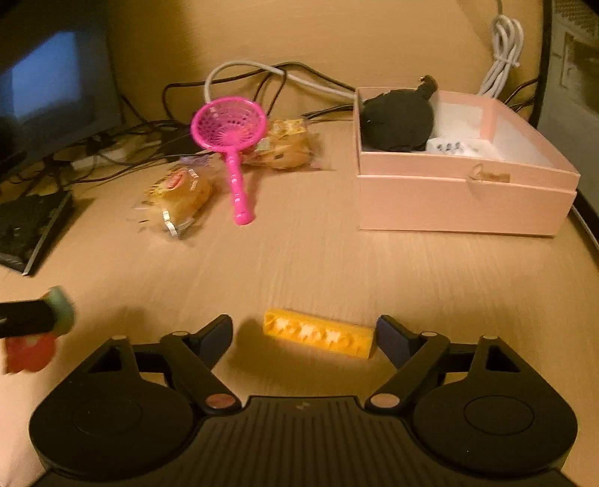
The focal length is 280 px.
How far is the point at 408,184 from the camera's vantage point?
0.620ft

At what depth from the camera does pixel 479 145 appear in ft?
1.016

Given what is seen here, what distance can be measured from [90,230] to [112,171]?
6.53 inches

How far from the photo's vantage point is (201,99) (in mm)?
380

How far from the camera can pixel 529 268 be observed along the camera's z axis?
182 millimetres

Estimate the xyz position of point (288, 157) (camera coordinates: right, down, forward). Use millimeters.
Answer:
(-19, -99, 285)

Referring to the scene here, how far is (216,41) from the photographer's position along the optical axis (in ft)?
1.017

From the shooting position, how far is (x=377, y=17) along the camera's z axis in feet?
0.878

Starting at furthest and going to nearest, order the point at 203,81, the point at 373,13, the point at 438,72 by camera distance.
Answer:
the point at 203,81 > the point at 438,72 > the point at 373,13

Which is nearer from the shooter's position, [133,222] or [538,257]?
[538,257]

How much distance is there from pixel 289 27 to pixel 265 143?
19.0 cm

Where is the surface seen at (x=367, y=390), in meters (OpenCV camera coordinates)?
(0.033, 0.077, 0.142)

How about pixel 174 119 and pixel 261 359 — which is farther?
pixel 174 119

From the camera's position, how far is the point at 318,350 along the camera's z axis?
6.39 inches

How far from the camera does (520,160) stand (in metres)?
0.241

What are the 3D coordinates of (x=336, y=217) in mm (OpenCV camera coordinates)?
(25, -30, 242)

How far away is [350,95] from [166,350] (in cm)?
37.9

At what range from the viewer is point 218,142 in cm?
27.3

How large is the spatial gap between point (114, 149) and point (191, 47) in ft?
0.718

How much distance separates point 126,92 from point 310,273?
46.5 cm

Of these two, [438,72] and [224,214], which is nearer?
[224,214]

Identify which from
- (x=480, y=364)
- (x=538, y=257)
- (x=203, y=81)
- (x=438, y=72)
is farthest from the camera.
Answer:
(x=203, y=81)

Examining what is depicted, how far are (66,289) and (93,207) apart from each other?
0.491 feet
